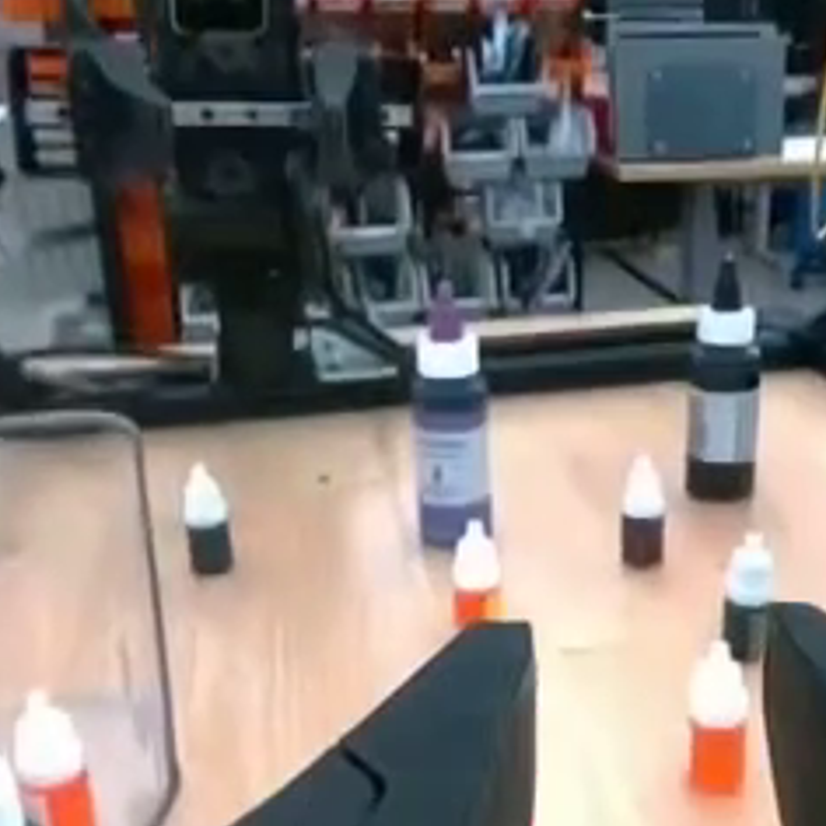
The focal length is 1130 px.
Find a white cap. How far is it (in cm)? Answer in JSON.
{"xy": [57, 750], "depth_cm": 33.9}
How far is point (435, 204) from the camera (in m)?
2.23
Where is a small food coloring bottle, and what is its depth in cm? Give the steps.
Pixel: (719, 677)
Edges: (719, 642), (719, 796)
Span in pixels = 796 − 642 = 154 px
Physical span ≈ 5.0 cm
Distance = focal length × physical span ÷ span in pixels = 1130 × 5.0 ÷ 154 = 36.7 cm
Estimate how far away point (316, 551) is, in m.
0.53
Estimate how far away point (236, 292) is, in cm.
67.9
